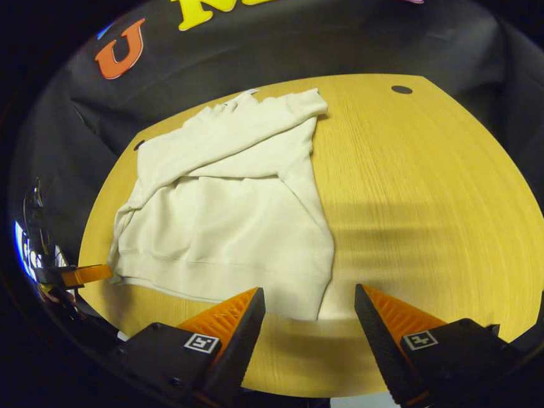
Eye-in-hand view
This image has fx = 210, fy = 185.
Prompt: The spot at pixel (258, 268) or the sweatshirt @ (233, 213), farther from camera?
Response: The farther one is the sweatshirt @ (233, 213).

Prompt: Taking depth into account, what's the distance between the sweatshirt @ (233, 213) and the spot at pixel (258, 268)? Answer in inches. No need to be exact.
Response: I get 4 inches.

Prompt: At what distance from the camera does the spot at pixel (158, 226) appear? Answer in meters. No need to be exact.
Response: Roughly 0.28 meters.

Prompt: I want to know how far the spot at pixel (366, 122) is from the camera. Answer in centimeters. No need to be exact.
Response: Close to 31 centimeters.

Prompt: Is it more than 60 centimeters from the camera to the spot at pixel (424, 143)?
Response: no

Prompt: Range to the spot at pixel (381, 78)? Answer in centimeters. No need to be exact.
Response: 41 centimeters or so.

